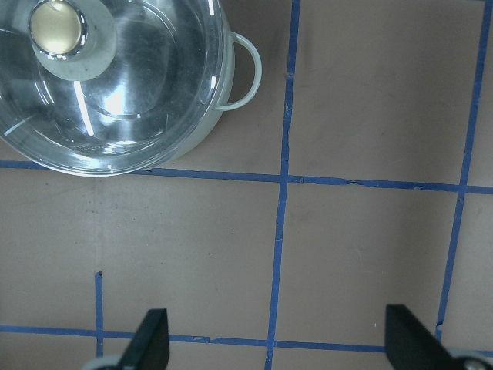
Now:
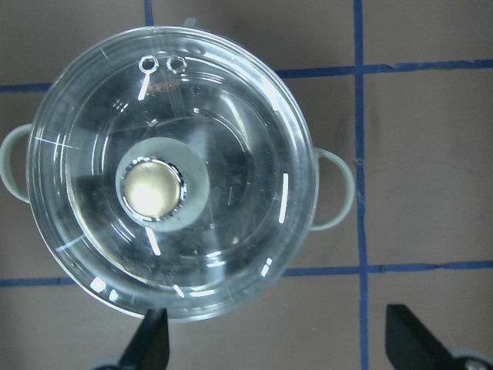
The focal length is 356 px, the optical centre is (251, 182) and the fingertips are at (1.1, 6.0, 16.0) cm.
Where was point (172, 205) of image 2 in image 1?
[73, 45]
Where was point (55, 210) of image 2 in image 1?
out of view
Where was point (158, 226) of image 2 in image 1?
[66, 72]
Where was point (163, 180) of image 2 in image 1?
[67, 20]
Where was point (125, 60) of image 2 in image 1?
out of view
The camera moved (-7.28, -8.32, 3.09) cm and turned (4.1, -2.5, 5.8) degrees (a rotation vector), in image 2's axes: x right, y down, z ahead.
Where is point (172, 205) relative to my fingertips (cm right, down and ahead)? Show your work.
Match in image 1: (73, 45)
Lens distortion: small
Without the rotation = (73, 45) rotated by (-4.1, 2.5, -5.8) degrees = (85, 93)
Shift in y = 93 − 205 = -112 px
Pixels from centre = 93 − 182 = -89 px
Depth = (focal length × move down − pixels from centre × move ahead) / shift = (356 × (-8.32) − (-89) × 3.09) / (-112) = (-2961.92 − (-275.01)) / (-112) = -2686.91 / (-112) = 24.0 cm
Right of the camera = (x − centre x) × depth / focal length = (172 − 251) × 24.0 / 356 = -5.3 cm
Down from the camera = (y − centre y) × depth / focal length = (205 − 182) × 24.0 / 356 = 1.6 cm
From the fingertips = (right, down, depth) − fingertips = (-5.3, 1.6, 24.0) − (1.1, 6.0, 16.0) = (-6.4, -4.4, 8.0) cm
Would closing now pinch that exact spot? no
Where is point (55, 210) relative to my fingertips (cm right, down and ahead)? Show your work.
Match in image 1: out of view, so can't triangulate
Depth by eye ≈ 30.4 cm
Right of the camera = (x − centre x) × depth / focal length = (55 − 251) × 30.4 / 356 = -16.7 cm
Down from the camera = (y − centre y) × depth / focal length = (210 − 182) × 30.4 / 356 = 2.4 cm
From the fingertips = (right, down, depth) − fingertips = (-16.7, 2.4, 30.4) − (1.1, 6.0, 16.0) = (-17.8, -3.6, 14.4) cm
Would closing now pinch that exact spot? no
